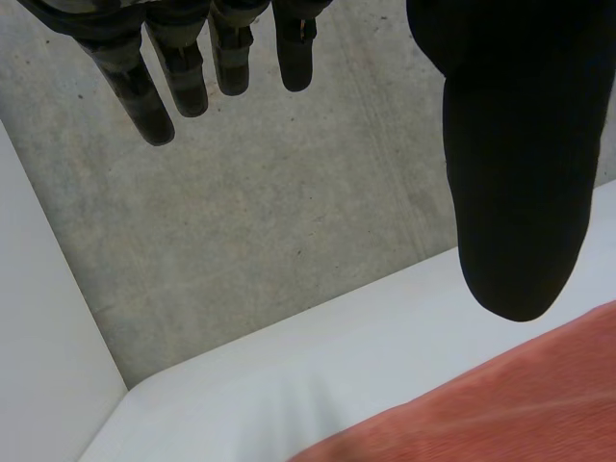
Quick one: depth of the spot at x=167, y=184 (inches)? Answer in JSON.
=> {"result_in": 24.7}
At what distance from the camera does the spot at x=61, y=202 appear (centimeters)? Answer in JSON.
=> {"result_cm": 61.0}
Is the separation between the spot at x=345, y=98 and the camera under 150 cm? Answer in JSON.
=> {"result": true}
